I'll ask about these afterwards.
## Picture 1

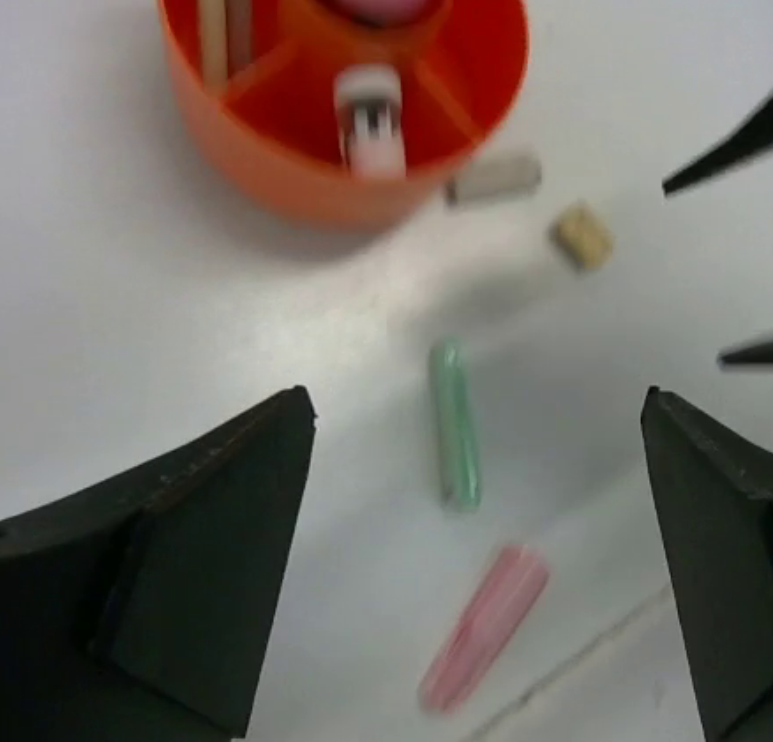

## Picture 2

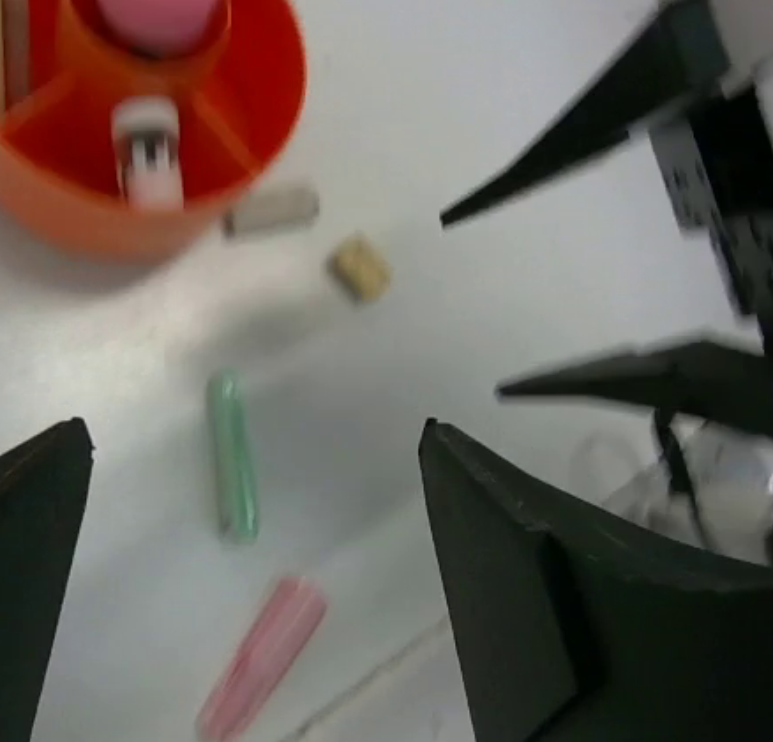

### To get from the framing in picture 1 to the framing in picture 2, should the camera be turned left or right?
Right

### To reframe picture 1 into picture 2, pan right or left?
Right

